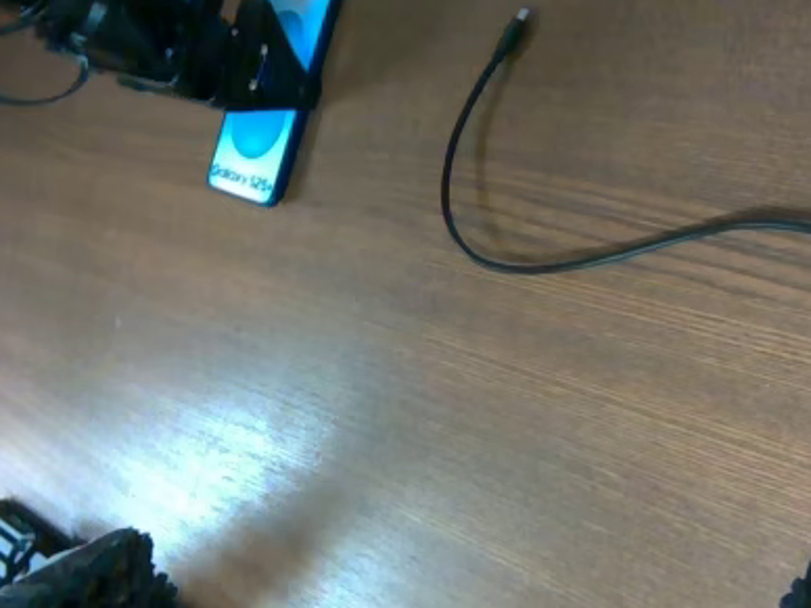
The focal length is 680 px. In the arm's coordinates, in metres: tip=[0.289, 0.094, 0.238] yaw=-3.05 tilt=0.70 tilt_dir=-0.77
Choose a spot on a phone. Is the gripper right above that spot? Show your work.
Phone: pixel (260, 134)
Where the gripper would land: (743, 438)
Gap right in the picture ≈ -0.308 m
Gap up in the picture ≈ 0.192 m
Picture right, in the arm's axes = (cos(yaw), sin(yaw)) = (cos(-3.05), sin(-3.05)) = (-0.996, -0.091)
Picture up, in the arm's axes = (-sin(yaw), cos(yaw)) = (0.091, -0.996)
Move = gap right × picture right + gap up × picture up = -0.308 × (-0.996, -0.091) + 0.192 × (0.091, -0.996) = (0.324, -0.163) m
Goal = tip + move = (0.289, 0.094) + (0.324, -0.163) = (0.613, -0.069) m
Distance to move = √(0.324² + (-0.163)²) = 0.363 m
Lined up (within 0.02 m)? 0.363 ≥ 0.02, so no
